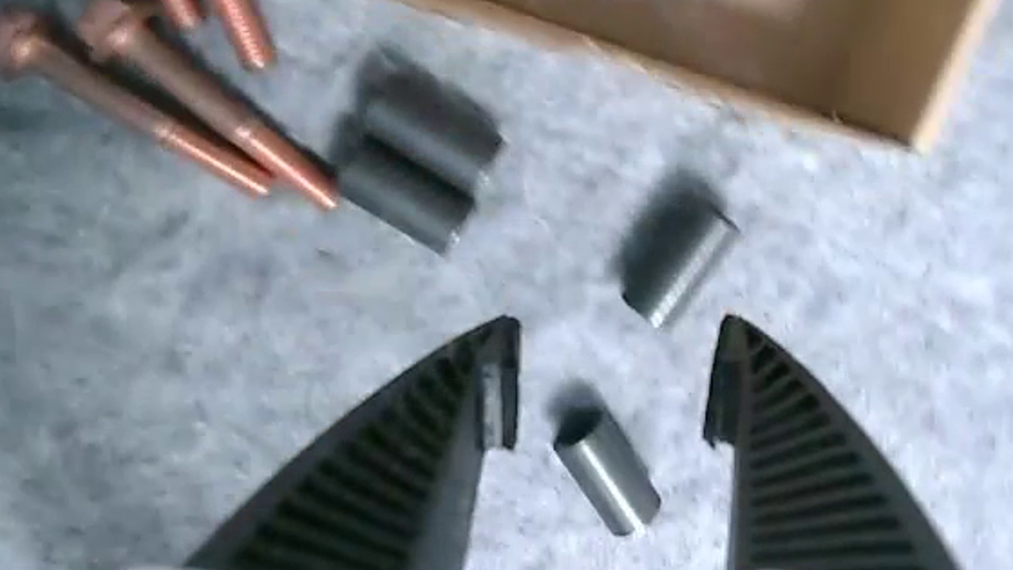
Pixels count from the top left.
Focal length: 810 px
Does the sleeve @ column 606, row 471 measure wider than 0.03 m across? No
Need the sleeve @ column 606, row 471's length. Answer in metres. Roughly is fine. 0.04 m
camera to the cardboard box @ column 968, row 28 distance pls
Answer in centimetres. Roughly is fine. 17 cm
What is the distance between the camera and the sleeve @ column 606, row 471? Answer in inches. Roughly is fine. 9 in
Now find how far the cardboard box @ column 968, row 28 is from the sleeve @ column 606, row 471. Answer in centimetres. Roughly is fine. 15 cm
